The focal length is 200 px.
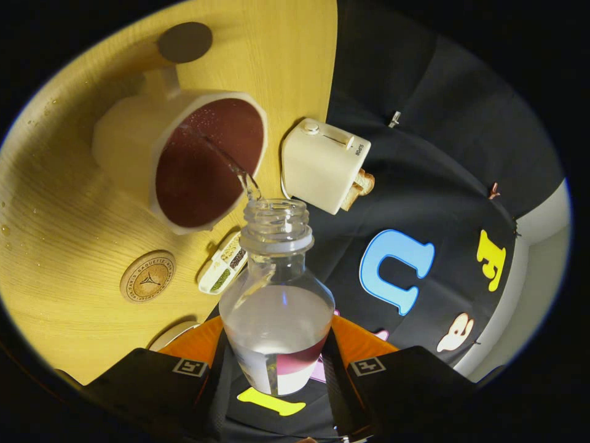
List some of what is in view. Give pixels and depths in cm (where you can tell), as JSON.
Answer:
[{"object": "cup", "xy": [190, 163]}, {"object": "counter", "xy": [61, 246]}, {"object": "bottle", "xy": [276, 307], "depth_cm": 8.1}]

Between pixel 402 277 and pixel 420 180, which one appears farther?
pixel 420 180

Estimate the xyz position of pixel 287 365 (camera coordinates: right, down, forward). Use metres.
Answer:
(-0.002, 0.089, 0.082)

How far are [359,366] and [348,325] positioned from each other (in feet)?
0.15

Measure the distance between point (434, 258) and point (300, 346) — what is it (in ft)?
2.73

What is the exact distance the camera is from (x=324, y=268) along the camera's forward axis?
2.147 feet

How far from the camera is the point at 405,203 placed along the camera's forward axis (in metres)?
0.74

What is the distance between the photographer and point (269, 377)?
3.51 inches

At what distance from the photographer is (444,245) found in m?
0.69

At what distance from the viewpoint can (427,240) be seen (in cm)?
69.5

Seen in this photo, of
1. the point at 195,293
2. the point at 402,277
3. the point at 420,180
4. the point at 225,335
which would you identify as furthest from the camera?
the point at 420,180

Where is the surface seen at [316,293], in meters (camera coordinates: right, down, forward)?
(0.011, 0.040, 0.091)

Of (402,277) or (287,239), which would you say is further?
(402,277)

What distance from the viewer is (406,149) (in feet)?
2.68

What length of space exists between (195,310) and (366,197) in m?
0.71

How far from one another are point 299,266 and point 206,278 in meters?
0.30

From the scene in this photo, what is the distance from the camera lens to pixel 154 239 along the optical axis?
0.644 feet

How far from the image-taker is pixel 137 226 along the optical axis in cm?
16.5
